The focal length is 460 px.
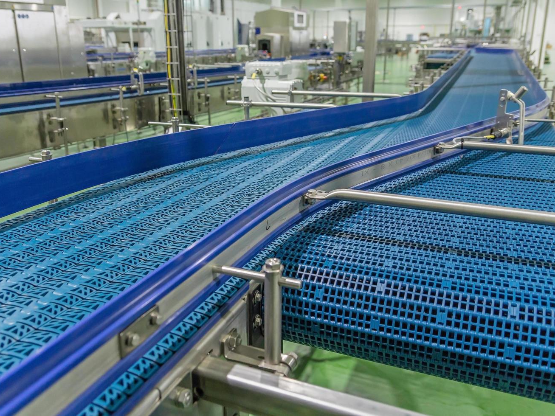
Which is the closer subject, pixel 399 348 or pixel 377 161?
pixel 399 348

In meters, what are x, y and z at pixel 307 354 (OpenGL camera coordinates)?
(0.14, -0.70, -2.18)

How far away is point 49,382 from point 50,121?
10.9 ft

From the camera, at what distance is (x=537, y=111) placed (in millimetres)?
2980

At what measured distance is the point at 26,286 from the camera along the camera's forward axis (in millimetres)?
858

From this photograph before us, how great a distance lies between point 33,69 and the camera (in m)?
4.89

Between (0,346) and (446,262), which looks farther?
(446,262)

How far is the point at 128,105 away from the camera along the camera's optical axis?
4138 mm

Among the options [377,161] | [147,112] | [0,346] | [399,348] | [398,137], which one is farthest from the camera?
[147,112]

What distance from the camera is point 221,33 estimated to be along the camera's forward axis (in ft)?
36.0

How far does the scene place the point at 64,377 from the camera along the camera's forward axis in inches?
22.5

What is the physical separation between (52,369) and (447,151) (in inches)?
73.4

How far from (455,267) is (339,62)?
23.4ft

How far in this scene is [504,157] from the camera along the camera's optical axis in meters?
2.13

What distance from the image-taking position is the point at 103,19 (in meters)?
9.56

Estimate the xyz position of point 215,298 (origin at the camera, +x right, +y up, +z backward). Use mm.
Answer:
(-125, -181, -911)

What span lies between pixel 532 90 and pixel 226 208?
11.9 ft

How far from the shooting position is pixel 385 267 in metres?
1.11

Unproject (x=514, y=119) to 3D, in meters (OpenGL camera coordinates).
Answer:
(1.29, 0.48, -2.52)

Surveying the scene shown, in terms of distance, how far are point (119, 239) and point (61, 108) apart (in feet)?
9.41

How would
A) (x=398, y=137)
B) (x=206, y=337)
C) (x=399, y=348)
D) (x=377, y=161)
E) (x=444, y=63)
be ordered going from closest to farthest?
(x=206, y=337) < (x=399, y=348) < (x=377, y=161) < (x=398, y=137) < (x=444, y=63)

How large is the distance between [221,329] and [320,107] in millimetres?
2253

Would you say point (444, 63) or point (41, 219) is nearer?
point (41, 219)
